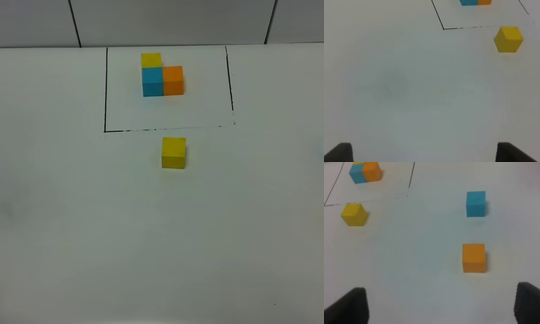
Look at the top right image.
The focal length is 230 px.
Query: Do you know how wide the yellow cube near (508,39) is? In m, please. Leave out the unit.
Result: 0.059
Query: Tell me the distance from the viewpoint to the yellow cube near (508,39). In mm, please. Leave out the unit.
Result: 480
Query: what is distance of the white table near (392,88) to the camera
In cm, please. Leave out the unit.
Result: 41.3
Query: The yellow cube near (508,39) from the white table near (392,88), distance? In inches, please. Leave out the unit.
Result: 10.3
